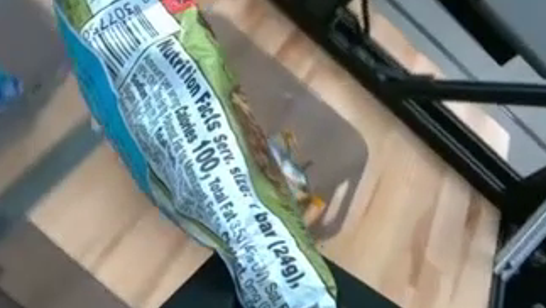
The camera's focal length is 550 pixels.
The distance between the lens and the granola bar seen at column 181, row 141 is 9.7 cm.
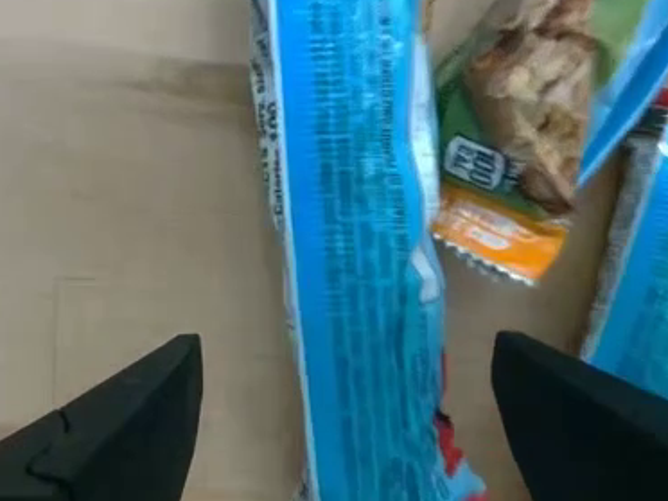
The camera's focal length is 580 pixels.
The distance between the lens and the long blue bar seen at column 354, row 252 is 9.2 cm.
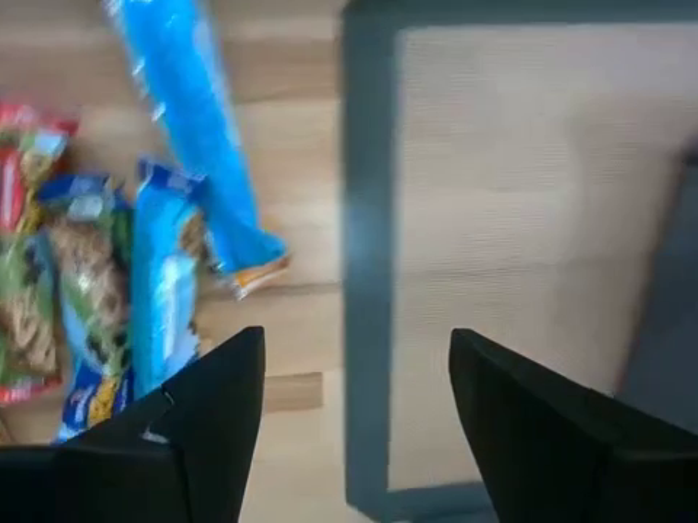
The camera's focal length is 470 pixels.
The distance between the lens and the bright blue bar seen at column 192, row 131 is 16.7 cm.
